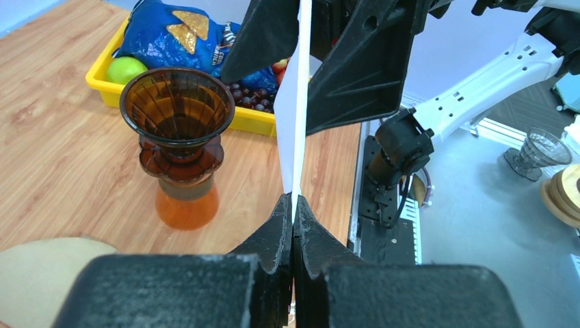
Looking at the spot at pixel [197, 179] and the spot at pixel [457, 111], what sits nearer the lens is the spot at pixel [197, 179].
The estimated distance from the spot at pixel [457, 111] to the spot at pixel [239, 183] is 14 inches.
Measured from the camera, the farther of the spot at pixel [515, 235] and the spot at pixel [236, 65] is the spot at pixel [515, 235].
